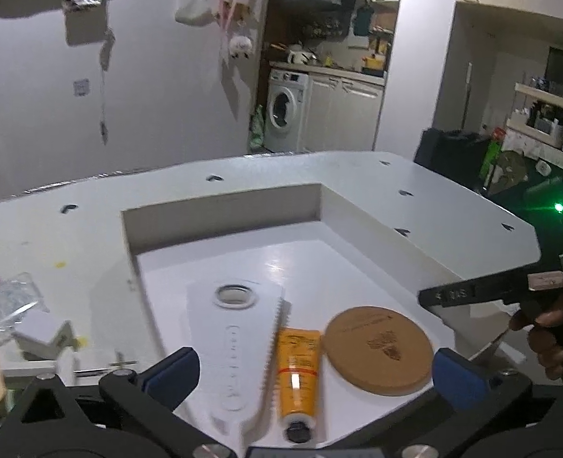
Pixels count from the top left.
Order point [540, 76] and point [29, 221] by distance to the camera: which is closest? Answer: point [29, 221]
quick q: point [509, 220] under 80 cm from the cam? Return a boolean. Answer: true
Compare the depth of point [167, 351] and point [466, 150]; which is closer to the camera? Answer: point [167, 351]
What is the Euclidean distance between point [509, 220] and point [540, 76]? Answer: 174.1 cm
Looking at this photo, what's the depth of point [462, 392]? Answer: 9.4 cm
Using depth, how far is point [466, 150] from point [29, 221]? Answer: 110.0 cm
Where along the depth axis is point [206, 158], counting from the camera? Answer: 142.0 cm
